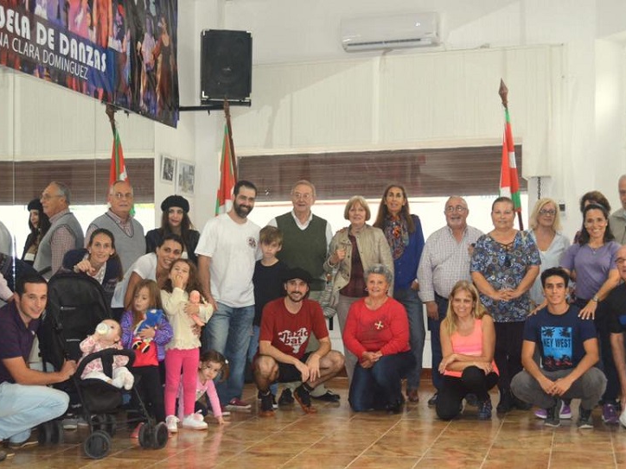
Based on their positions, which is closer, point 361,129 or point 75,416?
point 75,416

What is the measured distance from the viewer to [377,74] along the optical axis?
8.04 metres

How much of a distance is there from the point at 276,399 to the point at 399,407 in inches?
42.3

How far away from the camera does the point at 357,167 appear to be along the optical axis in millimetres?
8291

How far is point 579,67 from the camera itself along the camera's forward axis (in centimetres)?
752

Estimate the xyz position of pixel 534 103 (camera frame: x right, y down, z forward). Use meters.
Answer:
(1.80, -1.07, 7.59)

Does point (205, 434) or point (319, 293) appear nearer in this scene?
point (205, 434)

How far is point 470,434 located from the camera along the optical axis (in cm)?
512

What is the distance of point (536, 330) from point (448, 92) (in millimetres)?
2952

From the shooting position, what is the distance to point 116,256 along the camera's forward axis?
5453 mm

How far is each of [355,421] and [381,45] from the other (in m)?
3.64

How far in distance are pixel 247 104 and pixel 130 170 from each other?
1.36 metres

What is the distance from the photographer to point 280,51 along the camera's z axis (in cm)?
841

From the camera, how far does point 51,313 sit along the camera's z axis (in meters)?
4.85

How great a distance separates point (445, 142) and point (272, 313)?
109 inches

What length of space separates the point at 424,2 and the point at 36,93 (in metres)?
3.61

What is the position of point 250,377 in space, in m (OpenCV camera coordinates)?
(-0.49, 1.12, 7.35)

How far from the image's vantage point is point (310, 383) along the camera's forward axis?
589 centimetres

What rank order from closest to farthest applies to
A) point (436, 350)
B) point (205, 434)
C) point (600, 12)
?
point (205, 434), point (436, 350), point (600, 12)

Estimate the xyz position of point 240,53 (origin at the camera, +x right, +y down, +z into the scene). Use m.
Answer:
(-0.62, -1.54, 8.00)

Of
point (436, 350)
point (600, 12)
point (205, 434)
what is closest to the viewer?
point (205, 434)

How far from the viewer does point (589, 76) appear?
7.49m

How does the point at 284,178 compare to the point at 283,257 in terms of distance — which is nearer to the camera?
the point at 283,257
